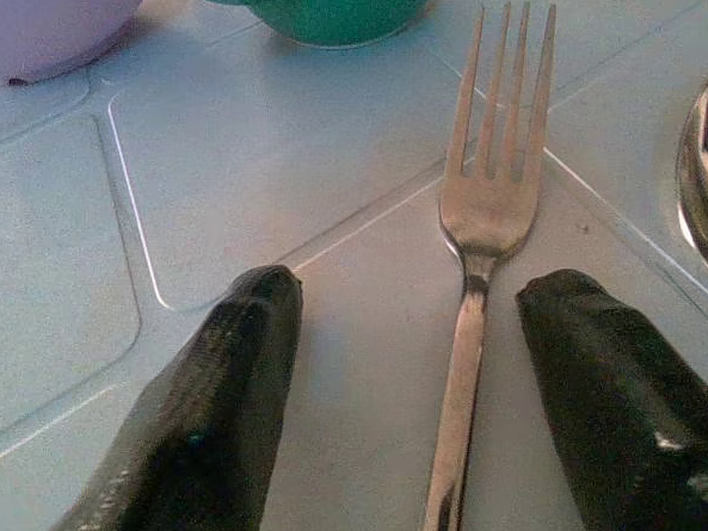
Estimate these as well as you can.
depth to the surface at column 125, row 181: 13.6 cm
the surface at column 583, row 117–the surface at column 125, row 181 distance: 12.8 cm
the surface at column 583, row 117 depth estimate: 12.9 cm
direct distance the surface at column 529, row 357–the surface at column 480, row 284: 1.8 cm
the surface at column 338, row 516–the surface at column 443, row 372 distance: 3.2 cm
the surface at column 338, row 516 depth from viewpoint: 8.2 cm
